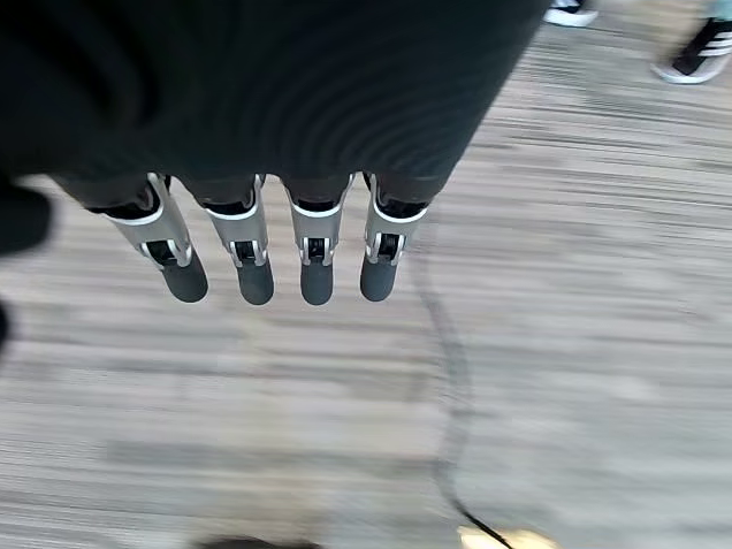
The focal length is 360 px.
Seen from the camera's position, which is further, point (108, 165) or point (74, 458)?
point (74, 458)

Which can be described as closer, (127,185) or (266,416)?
(127,185)

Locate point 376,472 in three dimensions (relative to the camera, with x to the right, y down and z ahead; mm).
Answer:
(14, 267, 480)

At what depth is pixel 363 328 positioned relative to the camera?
512mm

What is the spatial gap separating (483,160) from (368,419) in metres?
0.418

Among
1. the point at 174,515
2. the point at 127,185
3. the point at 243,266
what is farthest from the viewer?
the point at 174,515

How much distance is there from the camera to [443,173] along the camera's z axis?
8.1 centimetres

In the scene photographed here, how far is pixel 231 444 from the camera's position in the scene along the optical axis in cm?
48.4

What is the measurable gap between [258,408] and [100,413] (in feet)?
0.766

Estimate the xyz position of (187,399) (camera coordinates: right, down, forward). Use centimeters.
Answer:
(-25.4, 17.8, 49.8)

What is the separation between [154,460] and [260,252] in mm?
501

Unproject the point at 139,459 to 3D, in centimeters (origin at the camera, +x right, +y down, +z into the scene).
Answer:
(-31.7, 26.0, 48.5)

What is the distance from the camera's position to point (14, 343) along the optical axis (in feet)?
1.718

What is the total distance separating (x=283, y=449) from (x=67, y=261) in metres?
0.439

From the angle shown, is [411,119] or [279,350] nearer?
[411,119]

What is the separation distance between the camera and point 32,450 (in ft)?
1.618

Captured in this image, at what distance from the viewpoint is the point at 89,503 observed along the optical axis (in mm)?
475

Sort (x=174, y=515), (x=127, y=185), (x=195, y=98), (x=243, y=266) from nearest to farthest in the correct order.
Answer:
(x=195, y=98), (x=127, y=185), (x=243, y=266), (x=174, y=515)

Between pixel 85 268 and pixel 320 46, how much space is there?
0.650 metres

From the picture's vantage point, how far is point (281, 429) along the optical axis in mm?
487

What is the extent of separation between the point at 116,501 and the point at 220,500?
0.490 ft

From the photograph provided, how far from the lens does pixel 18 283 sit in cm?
54.1

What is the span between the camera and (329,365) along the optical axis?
502 mm
